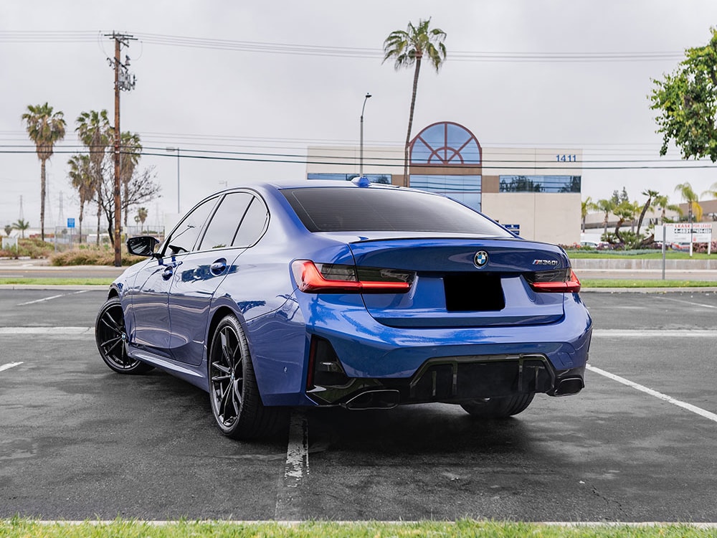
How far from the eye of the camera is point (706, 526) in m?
3.27

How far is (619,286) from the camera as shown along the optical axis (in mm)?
22766

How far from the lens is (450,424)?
5.35 metres

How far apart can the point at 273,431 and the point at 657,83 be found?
80.2 feet

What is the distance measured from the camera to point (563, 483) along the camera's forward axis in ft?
13.1

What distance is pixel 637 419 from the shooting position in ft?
18.2

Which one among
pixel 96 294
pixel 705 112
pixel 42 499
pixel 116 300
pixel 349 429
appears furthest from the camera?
pixel 705 112

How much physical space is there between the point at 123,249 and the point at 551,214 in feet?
113

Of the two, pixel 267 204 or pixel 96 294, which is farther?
pixel 96 294

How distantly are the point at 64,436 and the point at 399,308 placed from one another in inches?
93.3

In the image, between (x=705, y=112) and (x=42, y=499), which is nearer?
(x=42, y=499)

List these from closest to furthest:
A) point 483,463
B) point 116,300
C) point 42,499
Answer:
point 42,499 → point 483,463 → point 116,300

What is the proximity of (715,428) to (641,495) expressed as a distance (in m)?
1.80

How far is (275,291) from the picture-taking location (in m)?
4.30

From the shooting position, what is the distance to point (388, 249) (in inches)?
163

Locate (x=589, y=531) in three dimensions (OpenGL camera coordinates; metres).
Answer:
(0.93, -1.05, -3.14)

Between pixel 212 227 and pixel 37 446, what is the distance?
1.91 metres

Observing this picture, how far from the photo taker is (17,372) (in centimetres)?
737

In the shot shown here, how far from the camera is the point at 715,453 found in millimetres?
4609

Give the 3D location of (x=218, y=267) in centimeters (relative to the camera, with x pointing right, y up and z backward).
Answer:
(-90, 1, -504)

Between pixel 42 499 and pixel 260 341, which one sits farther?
pixel 260 341

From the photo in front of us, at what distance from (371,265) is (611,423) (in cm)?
238

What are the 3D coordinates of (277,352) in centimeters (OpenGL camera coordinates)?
(-44, -45, -424)
